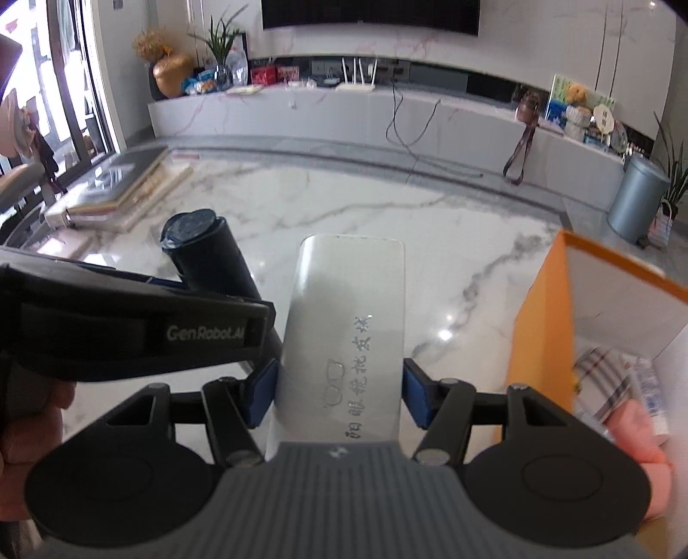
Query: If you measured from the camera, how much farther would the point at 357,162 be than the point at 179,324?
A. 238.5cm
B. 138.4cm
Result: B
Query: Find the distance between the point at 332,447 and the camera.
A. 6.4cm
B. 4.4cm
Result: A
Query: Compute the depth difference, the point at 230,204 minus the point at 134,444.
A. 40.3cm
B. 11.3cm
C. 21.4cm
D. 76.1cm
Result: A
